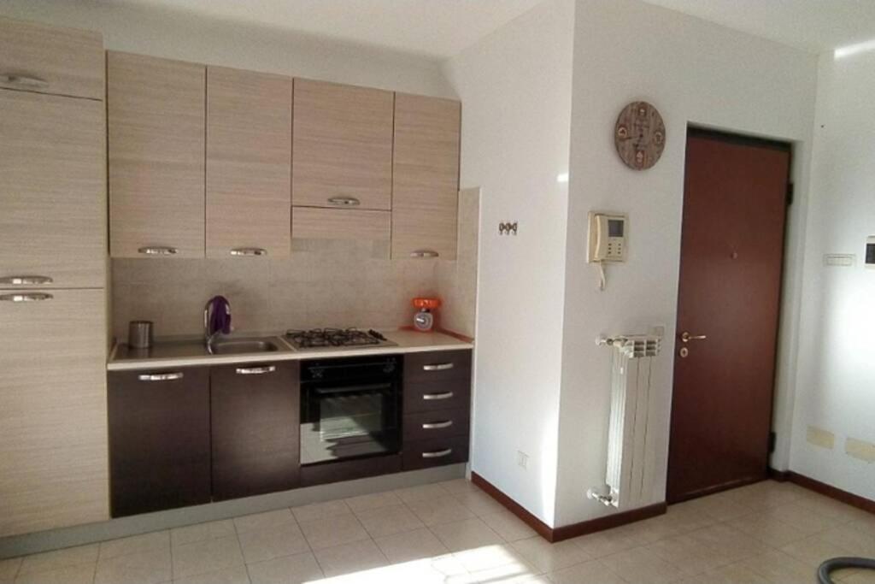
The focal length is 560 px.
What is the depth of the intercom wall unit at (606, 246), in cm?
269.1
